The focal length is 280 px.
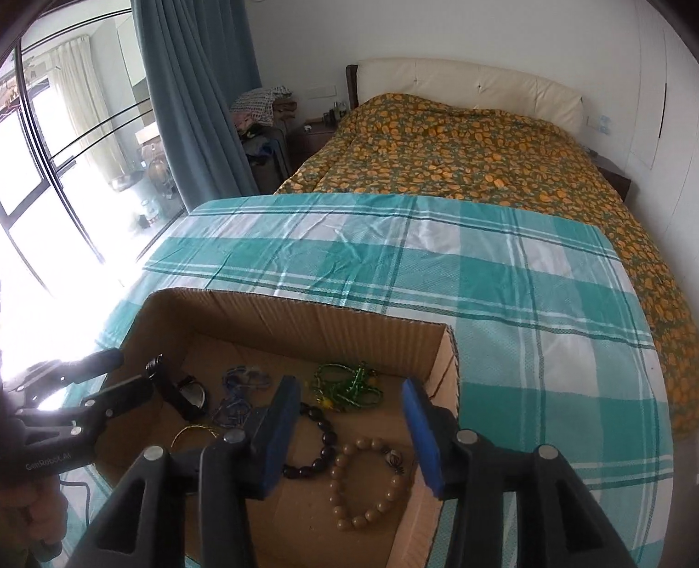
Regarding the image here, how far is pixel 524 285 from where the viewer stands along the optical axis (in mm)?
303

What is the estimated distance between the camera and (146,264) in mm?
458

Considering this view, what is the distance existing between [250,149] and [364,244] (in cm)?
178.7

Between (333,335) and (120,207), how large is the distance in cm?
301.9

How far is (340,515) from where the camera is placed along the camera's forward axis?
6.23 inches

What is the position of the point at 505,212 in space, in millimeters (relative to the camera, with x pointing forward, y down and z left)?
(418, -127, -263)

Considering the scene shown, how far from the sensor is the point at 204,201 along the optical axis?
60.59 inches

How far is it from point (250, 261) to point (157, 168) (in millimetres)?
2213

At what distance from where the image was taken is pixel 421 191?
1015 millimetres

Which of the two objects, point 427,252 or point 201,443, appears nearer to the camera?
point 201,443

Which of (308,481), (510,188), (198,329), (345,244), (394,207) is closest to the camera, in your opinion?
(308,481)

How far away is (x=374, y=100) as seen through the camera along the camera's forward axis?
1.585m

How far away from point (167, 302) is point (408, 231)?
0.325 metres

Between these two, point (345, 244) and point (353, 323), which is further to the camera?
point (345, 244)

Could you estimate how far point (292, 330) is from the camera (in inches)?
9.05

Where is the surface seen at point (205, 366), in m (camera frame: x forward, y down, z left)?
(0.275, 0.089, 0.160)

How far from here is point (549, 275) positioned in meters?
0.308
